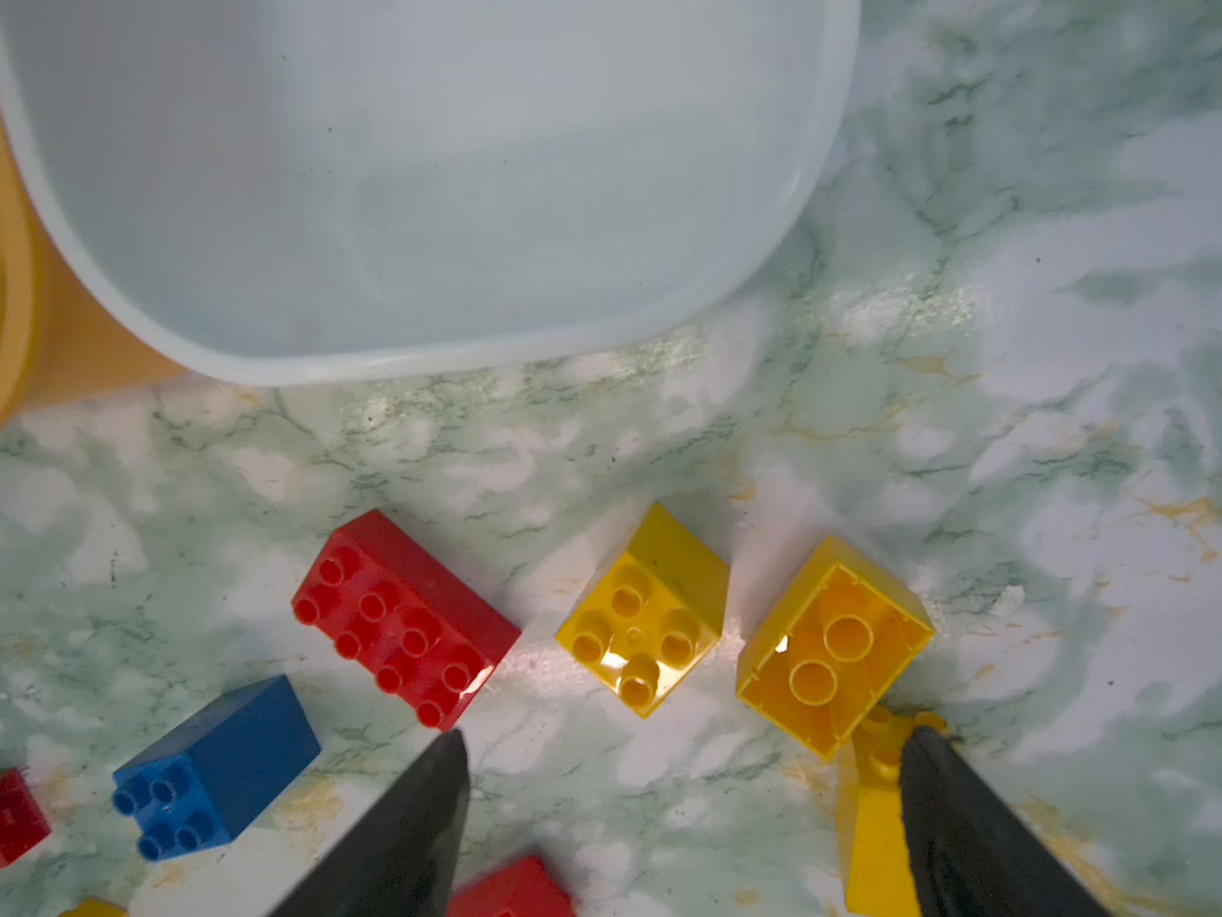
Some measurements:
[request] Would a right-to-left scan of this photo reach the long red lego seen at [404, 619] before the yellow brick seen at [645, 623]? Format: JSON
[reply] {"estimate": "no"}
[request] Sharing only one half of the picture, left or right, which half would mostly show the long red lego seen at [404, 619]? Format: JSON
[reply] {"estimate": "left"}
